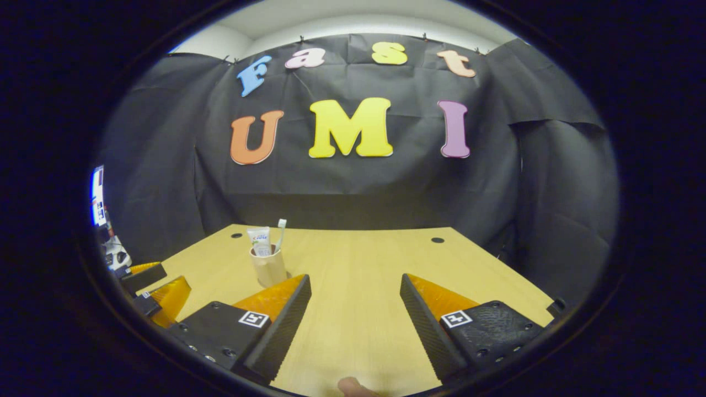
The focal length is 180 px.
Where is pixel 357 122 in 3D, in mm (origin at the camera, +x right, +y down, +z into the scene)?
(24, -400, 607)

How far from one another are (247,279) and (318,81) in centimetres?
85.9

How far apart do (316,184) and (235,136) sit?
502 mm

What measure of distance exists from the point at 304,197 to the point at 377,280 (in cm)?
45.6

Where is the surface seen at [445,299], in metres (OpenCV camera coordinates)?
(0.058, 0.059, 0.090)

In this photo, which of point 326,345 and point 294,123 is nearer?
point 326,345

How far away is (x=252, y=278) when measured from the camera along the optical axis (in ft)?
1.37

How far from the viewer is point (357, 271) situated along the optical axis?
475 mm

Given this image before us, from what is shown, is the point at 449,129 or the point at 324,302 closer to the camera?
the point at 324,302

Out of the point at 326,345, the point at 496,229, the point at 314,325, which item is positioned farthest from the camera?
the point at 496,229

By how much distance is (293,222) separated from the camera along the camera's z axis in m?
0.73

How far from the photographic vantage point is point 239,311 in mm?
66

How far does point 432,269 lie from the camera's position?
0.46 meters

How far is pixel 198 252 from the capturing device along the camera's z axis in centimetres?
51.0

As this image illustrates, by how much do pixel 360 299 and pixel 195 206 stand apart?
96.4 cm

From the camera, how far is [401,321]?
0.927ft

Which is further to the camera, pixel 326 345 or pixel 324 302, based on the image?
pixel 324 302

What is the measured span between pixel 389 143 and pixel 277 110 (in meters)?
0.51

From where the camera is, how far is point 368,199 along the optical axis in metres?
0.69

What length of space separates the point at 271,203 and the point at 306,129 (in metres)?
0.37

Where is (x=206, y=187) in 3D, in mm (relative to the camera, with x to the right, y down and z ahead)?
(-761, -171, 718)

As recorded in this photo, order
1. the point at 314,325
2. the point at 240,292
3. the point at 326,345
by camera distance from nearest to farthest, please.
the point at 326,345
the point at 314,325
the point at 240,292

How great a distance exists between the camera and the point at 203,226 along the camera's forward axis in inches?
29.10
